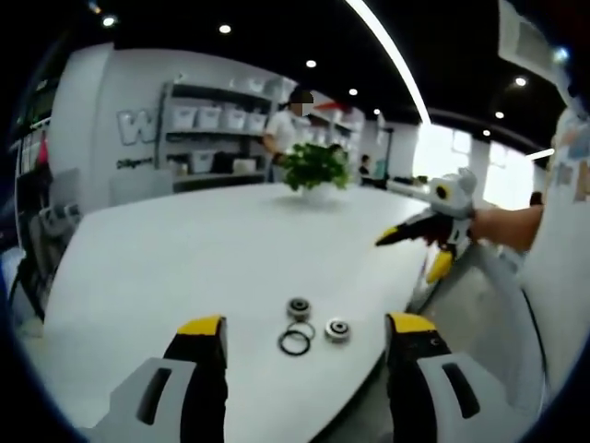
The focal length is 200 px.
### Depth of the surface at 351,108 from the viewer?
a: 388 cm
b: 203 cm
a

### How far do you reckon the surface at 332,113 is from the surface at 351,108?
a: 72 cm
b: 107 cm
b

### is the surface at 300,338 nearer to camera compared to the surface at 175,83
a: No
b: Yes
b

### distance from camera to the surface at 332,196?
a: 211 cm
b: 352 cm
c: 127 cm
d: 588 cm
c

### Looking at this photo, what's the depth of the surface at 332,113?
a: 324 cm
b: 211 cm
a

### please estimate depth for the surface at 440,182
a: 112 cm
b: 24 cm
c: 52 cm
b

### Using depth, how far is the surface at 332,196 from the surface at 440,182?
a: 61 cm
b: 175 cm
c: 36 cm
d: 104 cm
d

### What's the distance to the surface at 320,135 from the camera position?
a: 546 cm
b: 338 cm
b

